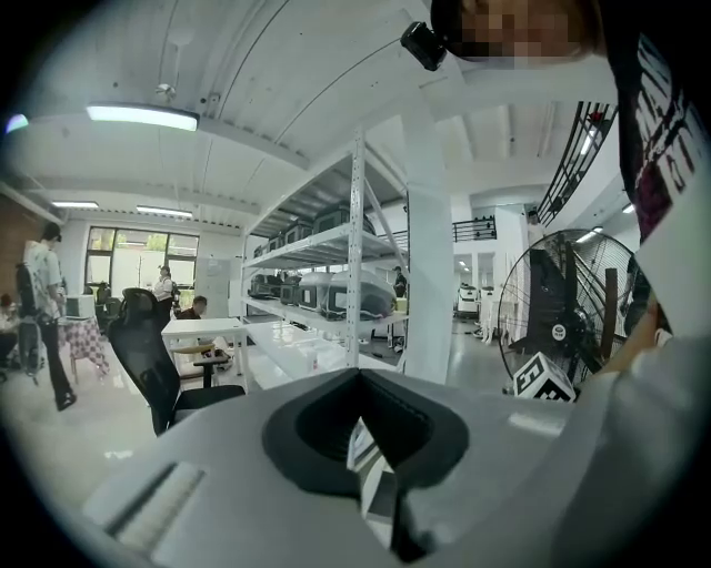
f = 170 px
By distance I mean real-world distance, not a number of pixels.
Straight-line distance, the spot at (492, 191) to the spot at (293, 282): 26.1 ft.
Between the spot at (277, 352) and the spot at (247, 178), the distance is 8.9 ft.
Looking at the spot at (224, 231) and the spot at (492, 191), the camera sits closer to the spot at (224, 231).
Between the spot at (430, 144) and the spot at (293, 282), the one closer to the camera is the spot at (430, 144).
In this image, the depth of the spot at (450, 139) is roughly 10.6 ft.
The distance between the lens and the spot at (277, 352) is 4.2 ft.
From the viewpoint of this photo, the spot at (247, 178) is 7.1 ft away.
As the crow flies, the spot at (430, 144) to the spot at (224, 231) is 16.7 ft.
